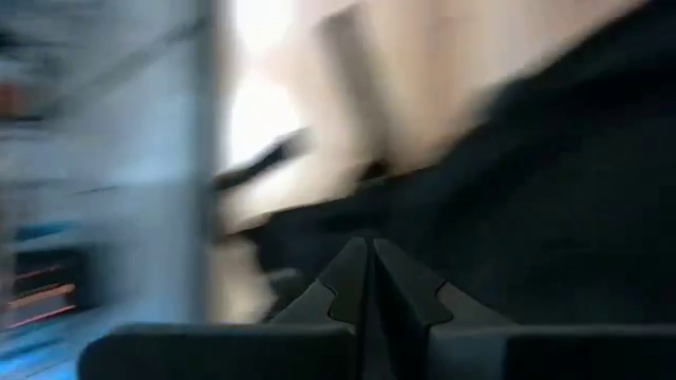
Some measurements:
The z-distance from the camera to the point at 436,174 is twenty-six centimetres.
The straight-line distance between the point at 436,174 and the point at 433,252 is six centimetres.
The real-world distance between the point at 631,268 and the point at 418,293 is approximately nineteen centimetres.
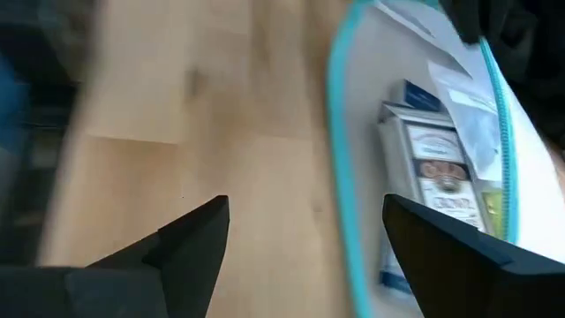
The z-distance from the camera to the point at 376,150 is twenty-two centimetres.
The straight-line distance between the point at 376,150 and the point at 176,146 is fifteen centimetres.
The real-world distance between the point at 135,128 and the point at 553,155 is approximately forty-three centimetres.
